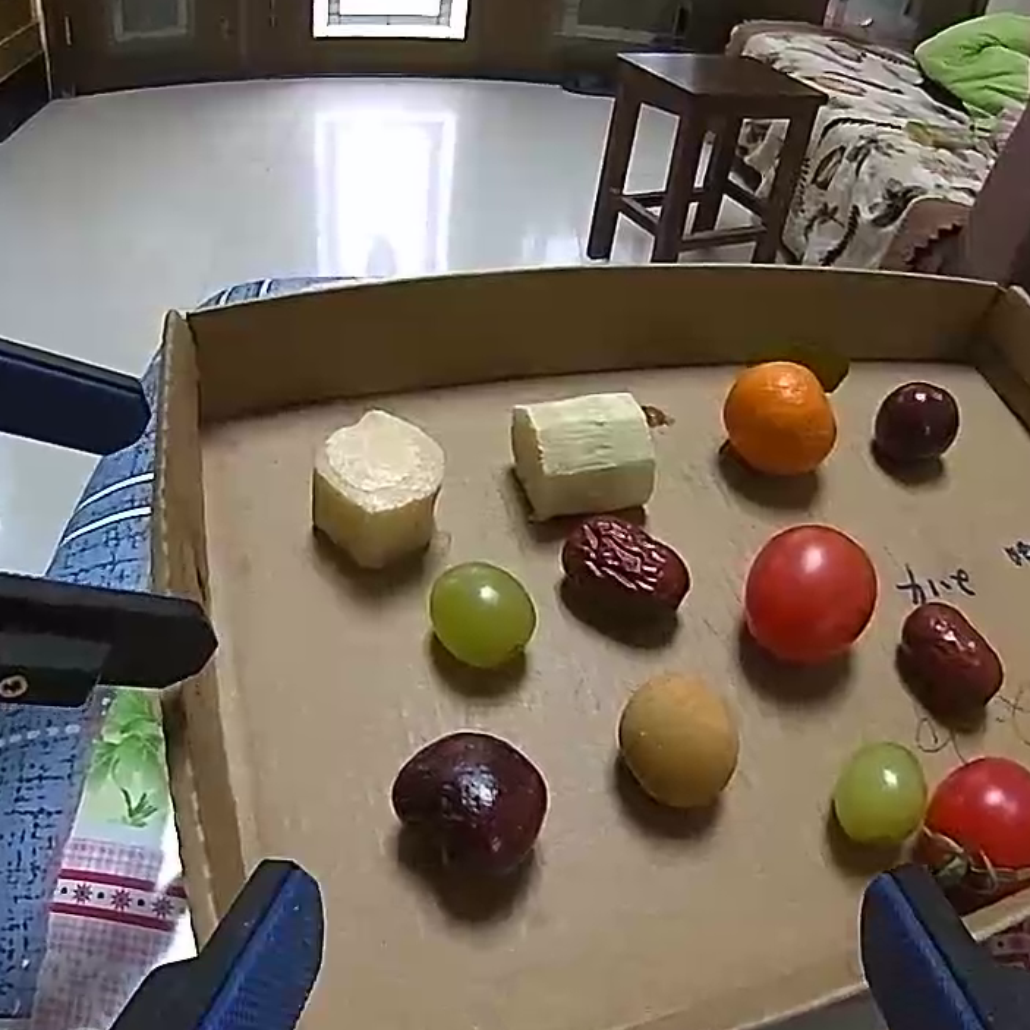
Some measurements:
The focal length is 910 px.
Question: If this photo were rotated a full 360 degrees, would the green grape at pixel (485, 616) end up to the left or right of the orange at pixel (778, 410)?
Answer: Left

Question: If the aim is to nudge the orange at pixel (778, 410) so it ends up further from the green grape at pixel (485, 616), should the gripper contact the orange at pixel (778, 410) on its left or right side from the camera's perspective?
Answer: Left

